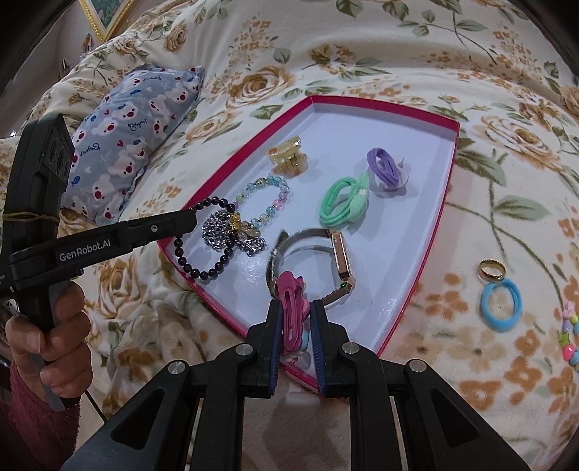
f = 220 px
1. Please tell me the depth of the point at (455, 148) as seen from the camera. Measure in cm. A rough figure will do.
15 centimetres
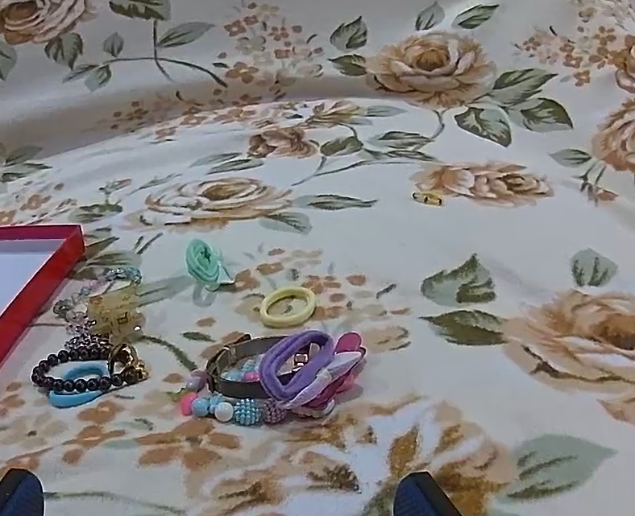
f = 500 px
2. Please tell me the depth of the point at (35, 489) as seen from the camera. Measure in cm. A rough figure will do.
9 centimetres
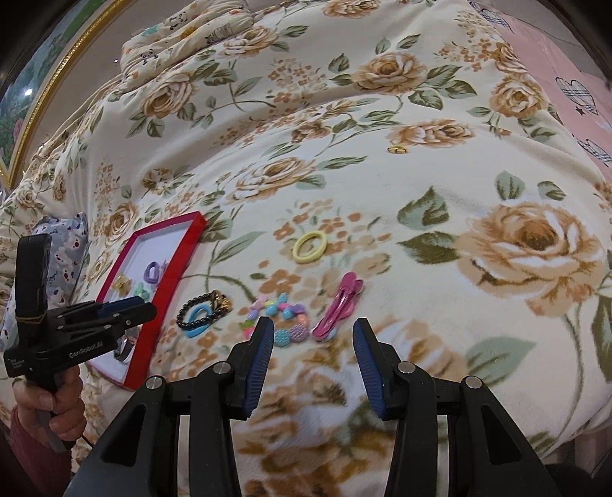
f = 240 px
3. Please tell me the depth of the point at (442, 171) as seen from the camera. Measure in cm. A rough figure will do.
24 centimetres
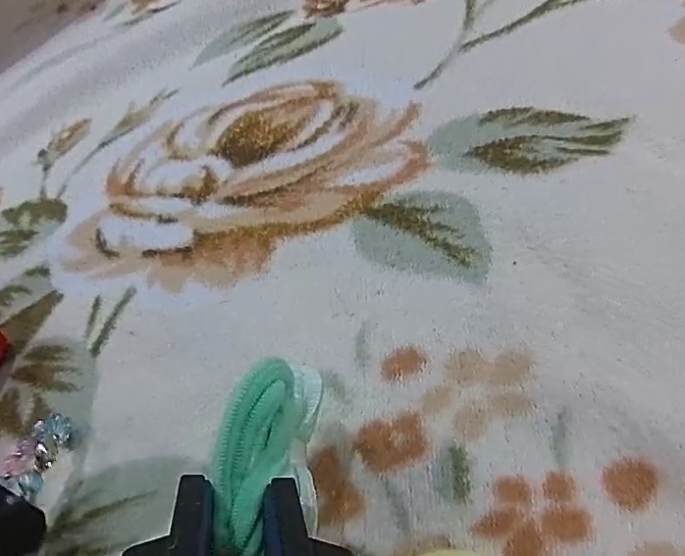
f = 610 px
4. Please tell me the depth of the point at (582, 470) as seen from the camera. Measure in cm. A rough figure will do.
14 centimetres
